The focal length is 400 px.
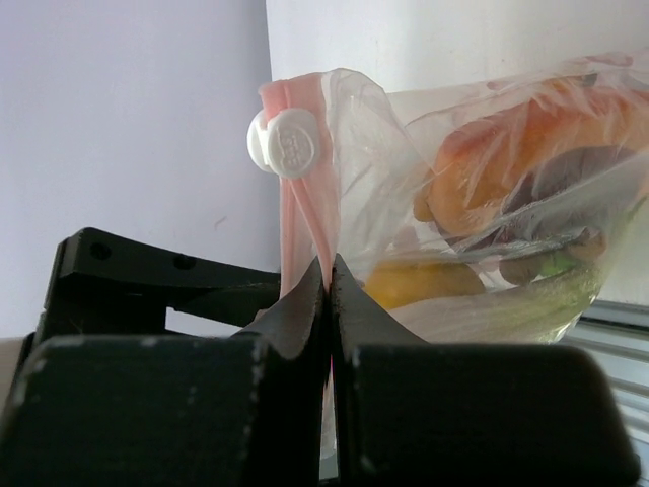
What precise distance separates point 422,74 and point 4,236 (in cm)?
66.3

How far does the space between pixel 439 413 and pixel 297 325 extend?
60 millimetres

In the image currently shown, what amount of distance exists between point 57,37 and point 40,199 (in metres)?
0.27

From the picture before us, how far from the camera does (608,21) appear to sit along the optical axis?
0.33 metres

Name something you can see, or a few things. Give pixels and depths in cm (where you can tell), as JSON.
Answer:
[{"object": "pinkish zipper strip", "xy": [306, 215]}, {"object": "clear zip-top bag", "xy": [507, 203]}, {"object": "yellow lemon", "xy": [421, 279]}, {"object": "white slider", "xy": [287, 145], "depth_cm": 12.7}]

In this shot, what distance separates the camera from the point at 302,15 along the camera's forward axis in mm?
710

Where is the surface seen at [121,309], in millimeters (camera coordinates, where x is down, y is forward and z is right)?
(28, 174, -92)

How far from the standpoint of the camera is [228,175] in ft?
2.66

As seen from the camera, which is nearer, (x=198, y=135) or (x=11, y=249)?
(x=11, y=249)

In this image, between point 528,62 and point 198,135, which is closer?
point 528,62

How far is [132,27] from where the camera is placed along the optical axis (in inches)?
28.20

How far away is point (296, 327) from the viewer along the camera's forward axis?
0.09 meters

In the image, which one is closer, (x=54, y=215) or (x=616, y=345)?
(x=616, y=345)

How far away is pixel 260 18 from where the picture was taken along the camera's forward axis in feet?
2.81

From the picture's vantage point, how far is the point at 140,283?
0.17m

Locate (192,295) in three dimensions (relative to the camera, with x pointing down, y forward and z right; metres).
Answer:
(0.023, 0.183, -0.063)

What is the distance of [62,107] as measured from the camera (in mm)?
655
